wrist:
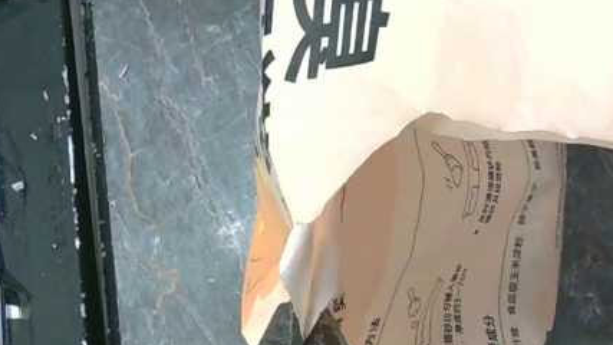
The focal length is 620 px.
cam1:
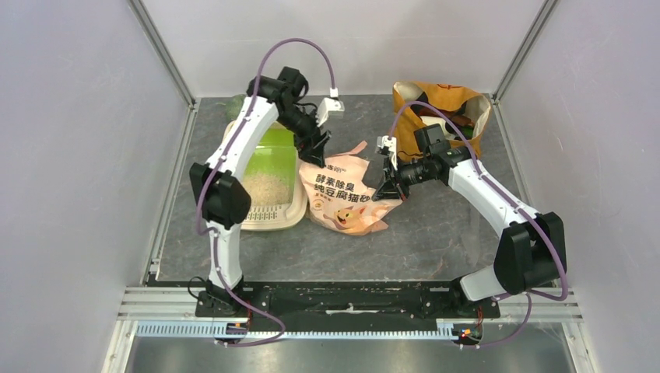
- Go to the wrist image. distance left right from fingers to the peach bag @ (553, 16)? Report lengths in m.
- Right by 0.047 meters.
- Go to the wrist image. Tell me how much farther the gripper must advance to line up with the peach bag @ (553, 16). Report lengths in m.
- Around 0.024 meters.
